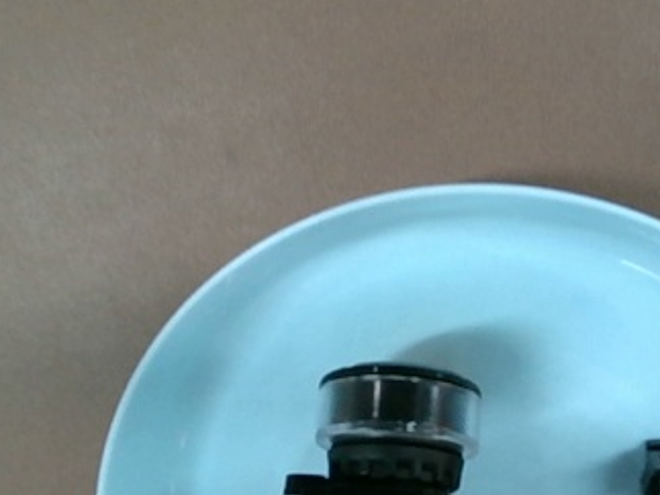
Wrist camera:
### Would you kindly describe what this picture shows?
The picture shows part of a round, light blue plate on a plain brown surface, with a dark object with a clear, round top at the bottom edge and a small piece of another dark object at the right edge.

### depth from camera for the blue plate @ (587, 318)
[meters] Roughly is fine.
0.17m

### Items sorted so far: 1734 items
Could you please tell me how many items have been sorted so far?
So far, 1734 items have been sorted.

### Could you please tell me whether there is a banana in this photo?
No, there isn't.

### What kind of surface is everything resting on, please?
Everything is resting on a plain brown surface.

